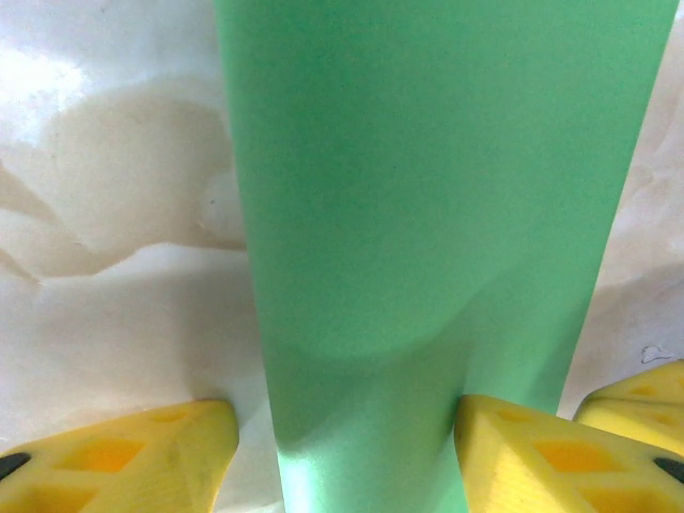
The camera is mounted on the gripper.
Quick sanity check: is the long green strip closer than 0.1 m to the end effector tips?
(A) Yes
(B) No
A
